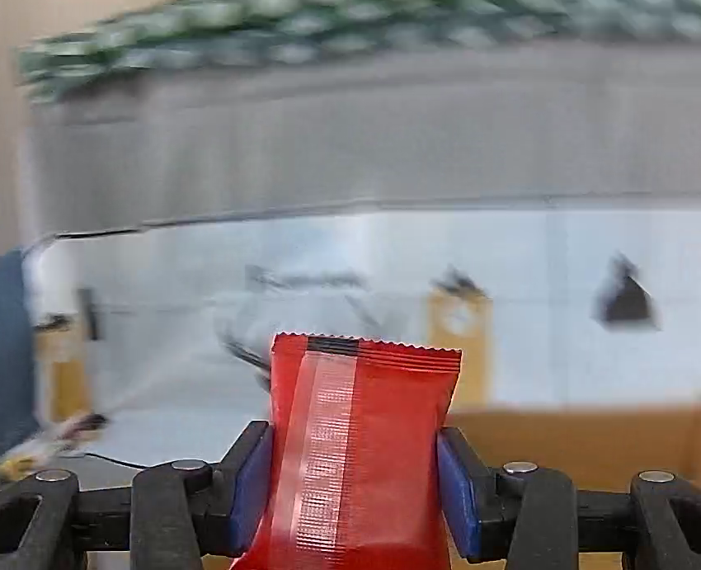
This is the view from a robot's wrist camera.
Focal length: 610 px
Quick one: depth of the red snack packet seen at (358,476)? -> Around 13.3 centimeters
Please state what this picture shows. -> The picture shows a gripper with two jaws holding a sealed packet in front of a blurred, pale work area.
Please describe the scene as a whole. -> A black gripper with blue pads holds a shiny red packet in the foreground. Behind it is a blurred white surface with several indistinct items, including yellowish objects and a dark, roughly triangular shape. A grey band and a green and white patterned material run across the upper part of the view.
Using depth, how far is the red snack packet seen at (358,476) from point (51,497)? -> Around 7.1 centimeters
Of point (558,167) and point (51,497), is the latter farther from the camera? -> No
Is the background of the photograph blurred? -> Yes, it is blurred.
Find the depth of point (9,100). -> Around 85.6 centimeters
